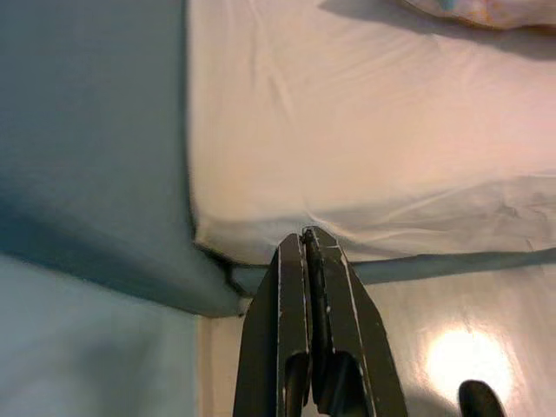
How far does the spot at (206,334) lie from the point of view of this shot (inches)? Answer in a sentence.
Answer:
Along the camera's viewing axis, the spot at (206,334) is 31.5 in out.
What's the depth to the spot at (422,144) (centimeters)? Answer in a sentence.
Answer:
From the lens, the spot at (422,144) is about 46.7 cm away.
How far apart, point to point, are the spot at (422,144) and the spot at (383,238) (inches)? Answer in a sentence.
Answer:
The straight-line distance between the spot at (422,144) and the spot at (383,238) is 5.3 in.
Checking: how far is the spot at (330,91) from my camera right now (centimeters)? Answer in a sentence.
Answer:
The z-distance from the camera to the spot at (330,91) is 54.2 cm.
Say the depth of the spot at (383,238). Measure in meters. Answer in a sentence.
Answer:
From the lens, the spot at (383,238) is about 0.470 m away.
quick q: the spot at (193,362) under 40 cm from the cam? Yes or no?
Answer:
No
